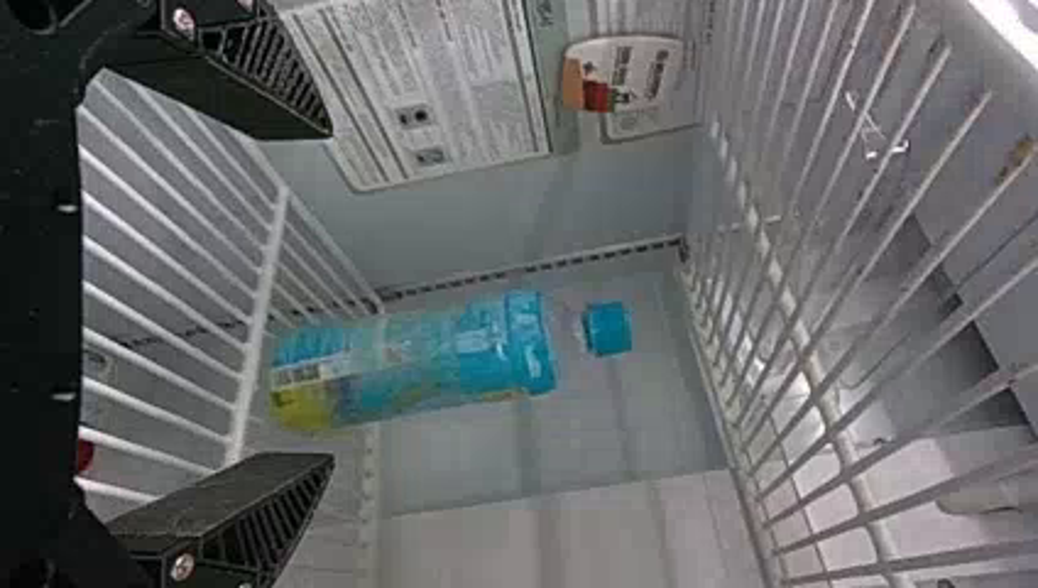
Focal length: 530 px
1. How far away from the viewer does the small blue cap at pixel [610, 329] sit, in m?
roughly 0.290 m
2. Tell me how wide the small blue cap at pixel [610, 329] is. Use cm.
roughly 2.5 cm
